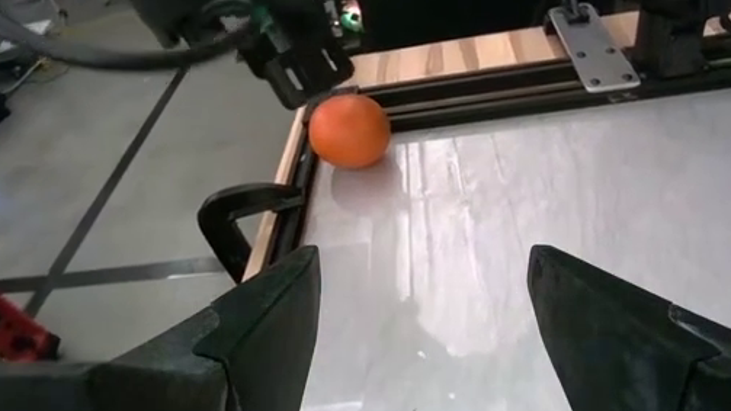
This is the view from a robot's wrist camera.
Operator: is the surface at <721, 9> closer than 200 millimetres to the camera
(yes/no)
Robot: no
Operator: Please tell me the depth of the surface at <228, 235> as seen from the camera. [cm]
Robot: approx. 44.5 centimetres
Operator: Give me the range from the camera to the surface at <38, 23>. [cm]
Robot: approx. 369.1 centimetres
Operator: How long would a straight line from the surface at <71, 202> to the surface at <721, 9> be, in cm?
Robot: approx. 233.4 centimetres
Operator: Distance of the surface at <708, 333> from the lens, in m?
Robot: approx. 0.063 metres
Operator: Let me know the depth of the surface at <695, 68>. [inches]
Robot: approx. 17.1 inches
